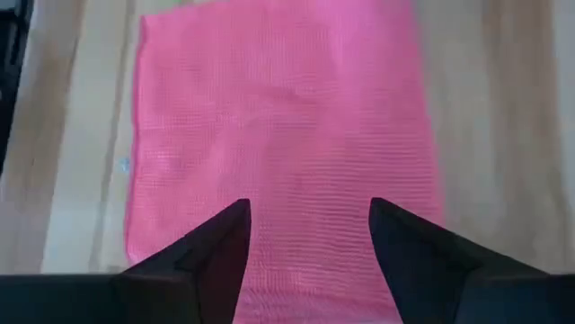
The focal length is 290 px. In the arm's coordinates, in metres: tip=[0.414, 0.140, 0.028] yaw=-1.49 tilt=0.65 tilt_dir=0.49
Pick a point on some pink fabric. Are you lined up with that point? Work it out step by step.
Pink fabric: at (280, 118)
Going straight down, the gripper lands at: (328, 215)
Error right in the image ≈ -0.023 m
Error up in the image ≈ 0.050 m
Image right, in the arm's axes = (cos(yaw), sin(yaw)) = (cos(-1.49), sin(-1.49)) = (0.081, -0.997)
Image up, in the arm's axes = (-sin(yaw), cos(yaw)) = (0.997, 0.081)
Move = error right × image right + error up × image up = -0.023 × (0.081, -0.997) + 0.050 × (0.997, 0.081) = (0.048, 0.027) m
Goal = tip + move = (0.414, 0.140) + (0.048, 0.027) = (0.462, 0.167) m
Length of the move = √(0.048² + 0.027²) = 0.055 m
Lined up (within 0.02 m)? 0.055 ≥ 0.02, so no
